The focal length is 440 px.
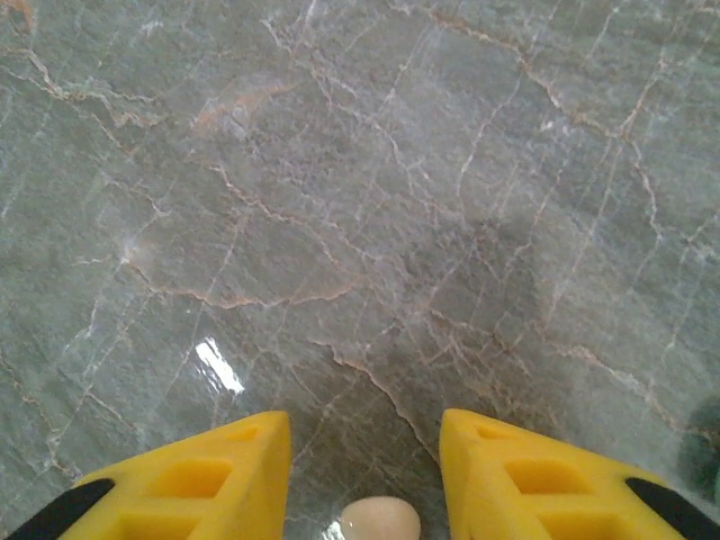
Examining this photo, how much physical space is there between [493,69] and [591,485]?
0.261ft

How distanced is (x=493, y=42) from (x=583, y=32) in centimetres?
1.8

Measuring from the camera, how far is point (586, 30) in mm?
89

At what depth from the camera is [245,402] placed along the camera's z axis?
0.342 ft

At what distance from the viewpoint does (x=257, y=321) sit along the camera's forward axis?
0.104 meters

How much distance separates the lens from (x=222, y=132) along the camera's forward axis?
0.349ft

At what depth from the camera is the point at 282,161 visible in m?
0.103

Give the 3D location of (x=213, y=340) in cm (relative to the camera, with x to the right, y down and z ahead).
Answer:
(-3.7, 1.8, 10.6)

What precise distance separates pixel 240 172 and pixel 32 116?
6.5 centimetres

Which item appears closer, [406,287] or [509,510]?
[509,510]

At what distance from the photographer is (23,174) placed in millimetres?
119

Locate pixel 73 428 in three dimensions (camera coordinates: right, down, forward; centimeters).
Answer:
(-7.7, 4.3, 11.5)

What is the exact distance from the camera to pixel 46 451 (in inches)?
4.58

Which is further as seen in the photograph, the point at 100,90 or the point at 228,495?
the point at 100,90

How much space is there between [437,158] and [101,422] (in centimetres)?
10.7

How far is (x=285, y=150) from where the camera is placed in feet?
0.337

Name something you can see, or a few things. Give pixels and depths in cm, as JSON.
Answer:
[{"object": "tabletop", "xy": [338, 169], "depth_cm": 10.0}]

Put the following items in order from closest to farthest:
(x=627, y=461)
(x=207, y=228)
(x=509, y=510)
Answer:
(x=509, y=510), (x=627, y=461), (x=207, y=228)
